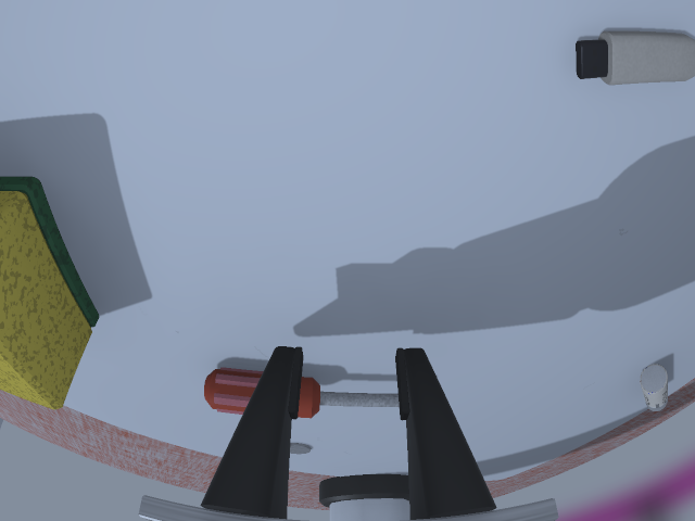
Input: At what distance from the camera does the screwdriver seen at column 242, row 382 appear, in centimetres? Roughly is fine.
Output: Approximately 12 centimetres.
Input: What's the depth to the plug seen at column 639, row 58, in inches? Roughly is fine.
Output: Somewhere near 2 inches.
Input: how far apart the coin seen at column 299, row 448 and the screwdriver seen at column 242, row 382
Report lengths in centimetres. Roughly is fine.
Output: I'd say 10 centimetres.
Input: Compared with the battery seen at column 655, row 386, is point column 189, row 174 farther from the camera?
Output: nope
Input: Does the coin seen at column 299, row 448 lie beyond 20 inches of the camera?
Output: nope
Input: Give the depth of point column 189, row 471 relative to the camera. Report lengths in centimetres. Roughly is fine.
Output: That's 28 centimetres.
